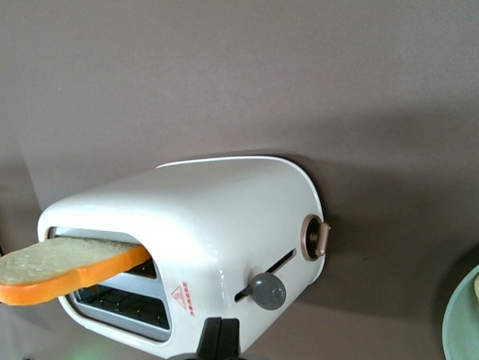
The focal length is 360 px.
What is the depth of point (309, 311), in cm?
37.9
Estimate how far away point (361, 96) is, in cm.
28.4
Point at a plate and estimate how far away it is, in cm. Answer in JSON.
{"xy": [471, 357], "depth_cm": 28.6}
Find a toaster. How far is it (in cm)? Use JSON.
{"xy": [232, 230], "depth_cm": 22.3}
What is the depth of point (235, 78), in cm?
34.4
